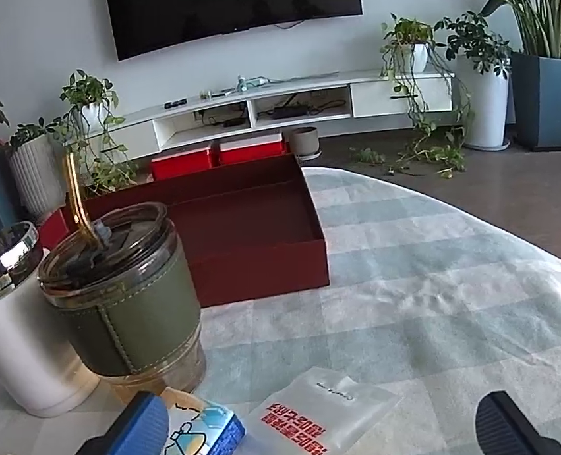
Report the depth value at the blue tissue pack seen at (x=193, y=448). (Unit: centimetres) approximately 17.2 cm
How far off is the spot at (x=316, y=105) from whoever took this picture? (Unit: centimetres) approximately 207.6 cm
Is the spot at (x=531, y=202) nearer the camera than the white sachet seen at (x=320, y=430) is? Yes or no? no
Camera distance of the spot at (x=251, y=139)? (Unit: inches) approximately 81.4 in
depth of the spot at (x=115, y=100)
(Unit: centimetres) approximately 193.2 cm
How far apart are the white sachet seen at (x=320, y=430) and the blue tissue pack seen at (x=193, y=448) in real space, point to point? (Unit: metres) approximately 0.063 m
